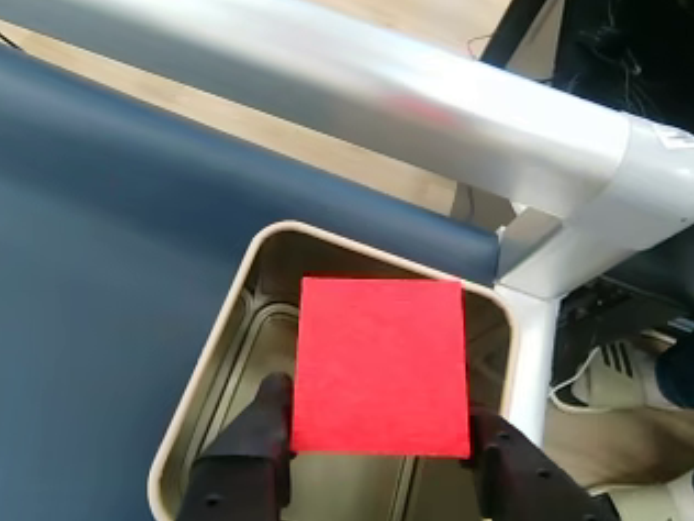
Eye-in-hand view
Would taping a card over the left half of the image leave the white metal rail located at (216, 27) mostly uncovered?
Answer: no
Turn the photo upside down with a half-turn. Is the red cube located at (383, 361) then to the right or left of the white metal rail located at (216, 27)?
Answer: left
